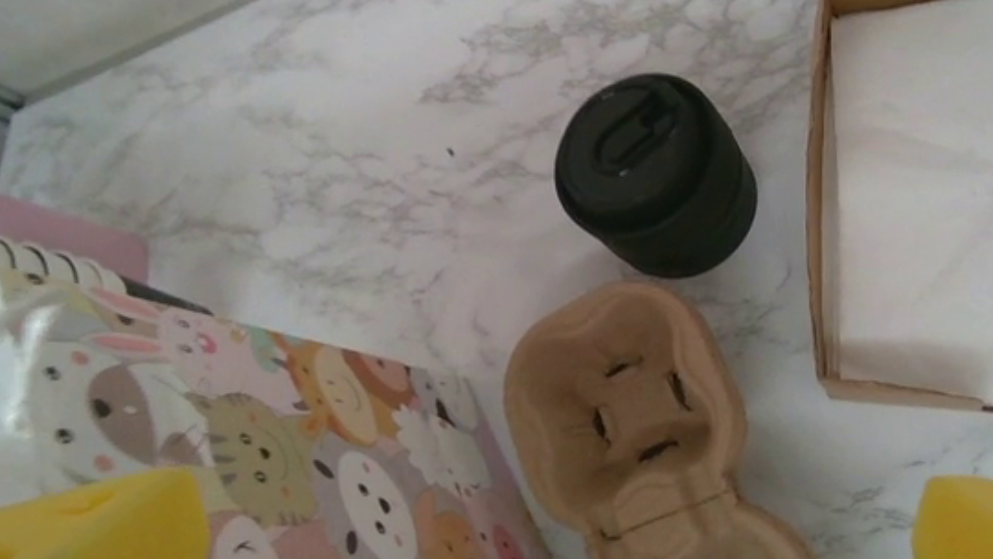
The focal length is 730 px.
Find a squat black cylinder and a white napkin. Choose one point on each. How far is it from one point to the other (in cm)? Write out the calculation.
Squat black cylinder: at (655, 177), depth ≈ 33.3 cm
White napkin: at (990, 109), depth ≈ 33.7 cm
Offset in the image plane ≈ 16.1 cm
Depth offset = 33.7 − 33.3 = 0.4 cm
Straight-line distance = √(offset in the image plane² + depth offset²) = √(16.1² + 0.4²) = 16.1 cm
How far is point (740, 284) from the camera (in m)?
0.388
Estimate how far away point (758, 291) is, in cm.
38.3
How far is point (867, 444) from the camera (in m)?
0.339
